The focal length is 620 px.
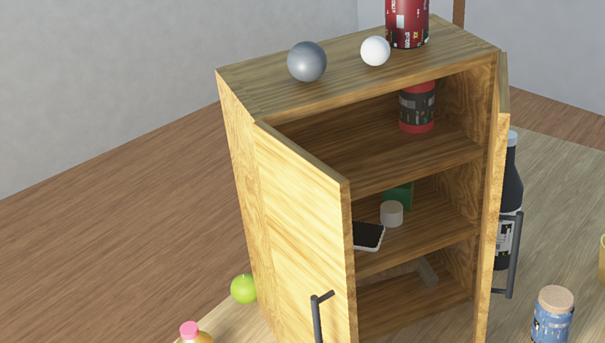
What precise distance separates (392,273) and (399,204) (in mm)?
180

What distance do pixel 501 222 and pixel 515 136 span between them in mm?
178

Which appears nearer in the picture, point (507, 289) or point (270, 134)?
point (270, 134)

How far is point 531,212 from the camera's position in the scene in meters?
1.40

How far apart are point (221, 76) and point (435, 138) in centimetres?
37.4

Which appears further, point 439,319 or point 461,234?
point 439,319

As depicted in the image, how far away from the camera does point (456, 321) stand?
1.16 m

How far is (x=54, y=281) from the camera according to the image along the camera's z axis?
2.66 metres

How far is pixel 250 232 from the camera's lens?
107.6 centimetres

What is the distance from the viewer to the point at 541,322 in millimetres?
1057

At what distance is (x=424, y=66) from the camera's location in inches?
35.05

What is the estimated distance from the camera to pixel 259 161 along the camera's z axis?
831mm

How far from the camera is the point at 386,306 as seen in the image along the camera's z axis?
1187 millimetres

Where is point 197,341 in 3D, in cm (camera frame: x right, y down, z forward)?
(-17.3, 28.0, 101.9)

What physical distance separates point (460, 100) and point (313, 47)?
306 millimetres

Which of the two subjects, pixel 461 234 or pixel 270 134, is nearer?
pixel 270 134

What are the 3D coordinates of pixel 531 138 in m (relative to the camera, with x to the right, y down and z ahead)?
(0.610, -0.088, 1.651)
